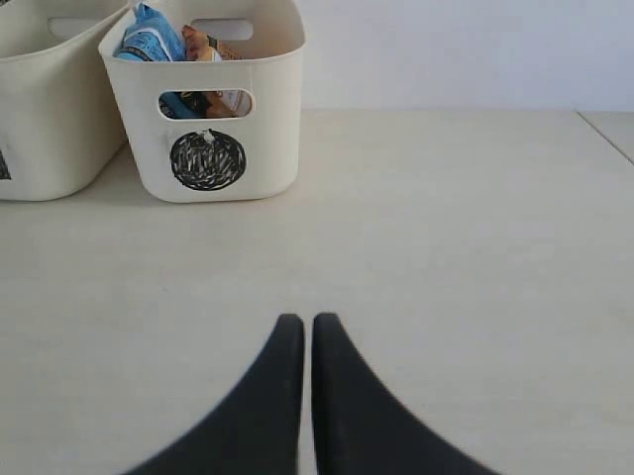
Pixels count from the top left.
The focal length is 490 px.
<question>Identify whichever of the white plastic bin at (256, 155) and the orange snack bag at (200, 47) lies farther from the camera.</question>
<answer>The farther one is the orange snack bag.</answer>
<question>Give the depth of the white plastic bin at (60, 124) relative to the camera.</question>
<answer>446mm, roughly.</answer>
